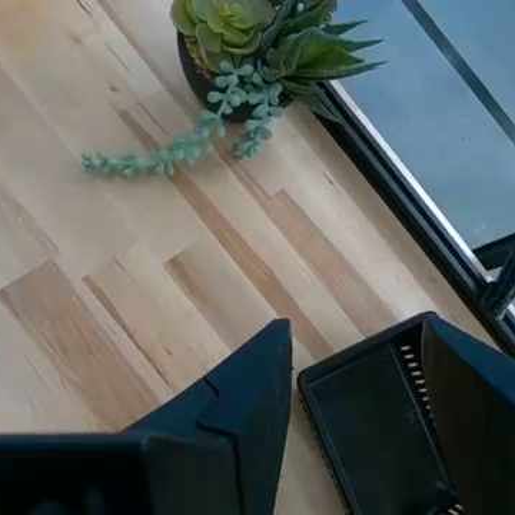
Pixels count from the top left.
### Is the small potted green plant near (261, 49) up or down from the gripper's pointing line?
Move the gripper up.

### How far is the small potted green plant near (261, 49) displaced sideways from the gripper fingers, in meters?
Just about 0.050 m left.

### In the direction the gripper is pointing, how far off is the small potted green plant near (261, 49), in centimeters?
Roughly 25.4 cm.

